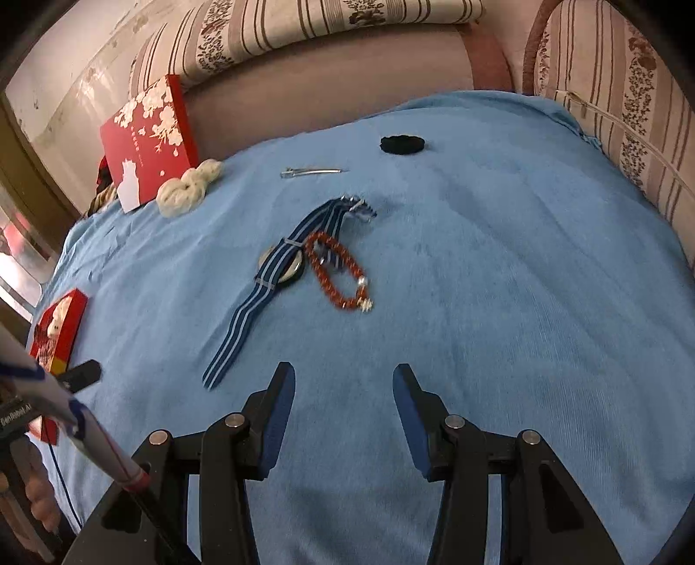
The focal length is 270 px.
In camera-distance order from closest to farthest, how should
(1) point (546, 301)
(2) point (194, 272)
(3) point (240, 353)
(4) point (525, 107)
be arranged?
(1) point (546, 301), (3) point (240, 353), (2) point (194, 272), (4) point (525, 107)

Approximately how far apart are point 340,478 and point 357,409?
4.2 cm

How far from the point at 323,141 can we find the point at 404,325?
0.319m

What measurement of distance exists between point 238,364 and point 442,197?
0.711ft

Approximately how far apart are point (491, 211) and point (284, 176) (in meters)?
0.240

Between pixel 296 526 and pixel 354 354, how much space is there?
115 mm

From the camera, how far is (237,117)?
408mm

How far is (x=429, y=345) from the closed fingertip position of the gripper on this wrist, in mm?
57

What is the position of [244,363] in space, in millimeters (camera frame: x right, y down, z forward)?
(-71, 46, 179)

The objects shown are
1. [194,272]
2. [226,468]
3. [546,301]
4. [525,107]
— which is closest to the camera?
[226,468]

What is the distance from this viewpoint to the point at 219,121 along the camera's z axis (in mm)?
409

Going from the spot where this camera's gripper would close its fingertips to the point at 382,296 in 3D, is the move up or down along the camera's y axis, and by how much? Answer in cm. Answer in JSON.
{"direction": "up", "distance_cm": 3.9}

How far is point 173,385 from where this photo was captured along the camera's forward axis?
182 millimetres

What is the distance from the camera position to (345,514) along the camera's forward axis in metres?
0.110

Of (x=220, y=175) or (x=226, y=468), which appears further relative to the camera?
(x=220, y=175)

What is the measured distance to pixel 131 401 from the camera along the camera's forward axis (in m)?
0.180

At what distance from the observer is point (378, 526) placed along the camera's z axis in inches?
4.02

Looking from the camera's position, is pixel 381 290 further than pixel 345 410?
Yes

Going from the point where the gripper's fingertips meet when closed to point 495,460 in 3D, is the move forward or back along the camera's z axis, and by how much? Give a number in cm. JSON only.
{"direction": "back", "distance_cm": 7.0}

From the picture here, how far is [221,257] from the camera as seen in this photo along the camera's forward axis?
0.808 feet

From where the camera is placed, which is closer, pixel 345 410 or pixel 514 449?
pixel 514 449

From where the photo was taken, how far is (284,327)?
0.189 metres

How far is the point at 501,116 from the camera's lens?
0.284 m

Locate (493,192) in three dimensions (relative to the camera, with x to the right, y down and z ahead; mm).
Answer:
(139, -98, 204)

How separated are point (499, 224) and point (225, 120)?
0.520 m

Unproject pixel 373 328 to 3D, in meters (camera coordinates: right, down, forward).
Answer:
(0.020, 0.019, 0.171)

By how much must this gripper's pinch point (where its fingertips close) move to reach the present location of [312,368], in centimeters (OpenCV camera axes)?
(-2.0, 0.8, 3.7)
